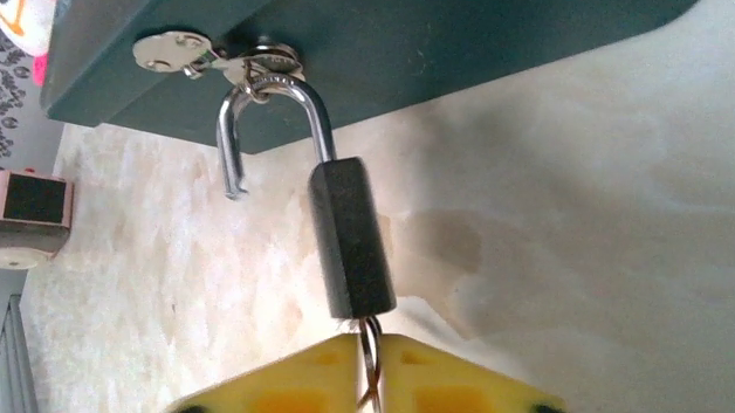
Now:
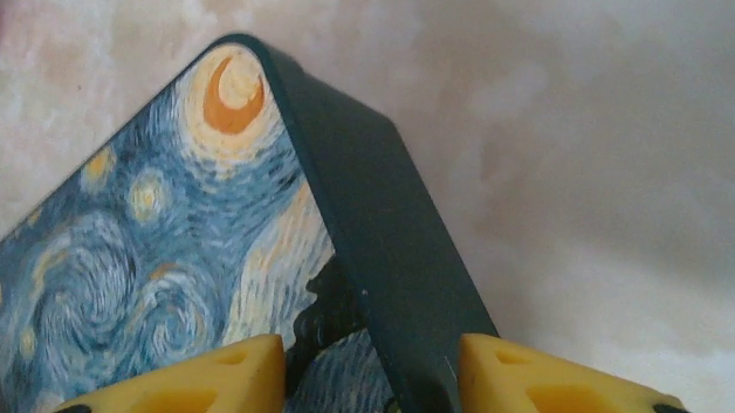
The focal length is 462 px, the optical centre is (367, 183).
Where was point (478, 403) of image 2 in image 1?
on the gripper
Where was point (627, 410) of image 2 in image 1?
on the gripper
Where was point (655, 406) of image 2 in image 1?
on the gripper
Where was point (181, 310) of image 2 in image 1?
out of view
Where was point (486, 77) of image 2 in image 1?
out of view
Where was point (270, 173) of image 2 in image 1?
out of view
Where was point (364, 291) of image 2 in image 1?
moved
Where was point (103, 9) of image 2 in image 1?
out of view
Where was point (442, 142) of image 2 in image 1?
out of view
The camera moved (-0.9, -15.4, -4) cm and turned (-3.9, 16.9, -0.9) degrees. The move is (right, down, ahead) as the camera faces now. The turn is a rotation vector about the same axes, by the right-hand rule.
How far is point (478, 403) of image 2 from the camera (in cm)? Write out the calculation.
In image 1: it moves with the camera, so can't triangulate
Depth ≈ 7.8 cm
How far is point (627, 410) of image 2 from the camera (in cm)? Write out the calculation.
In image 1: it moves with the camera, so can't triangulate
Depth ≈ 6.3 cm
